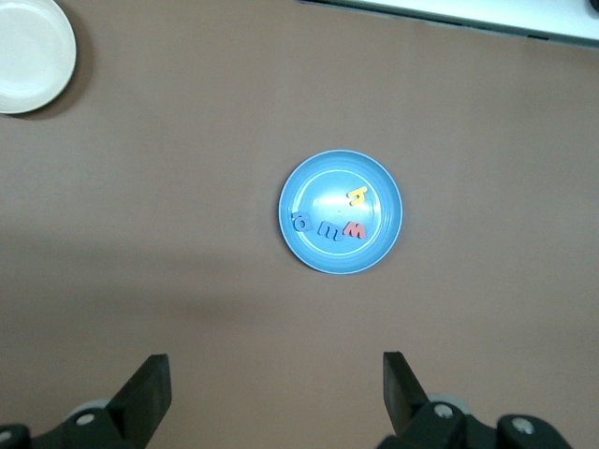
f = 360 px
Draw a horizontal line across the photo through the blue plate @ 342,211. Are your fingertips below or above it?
Below.

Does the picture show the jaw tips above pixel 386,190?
No.

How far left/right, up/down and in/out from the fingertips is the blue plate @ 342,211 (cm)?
Right by 8.1 cm, up by 3.3 cm, forward by 43.4 cm.

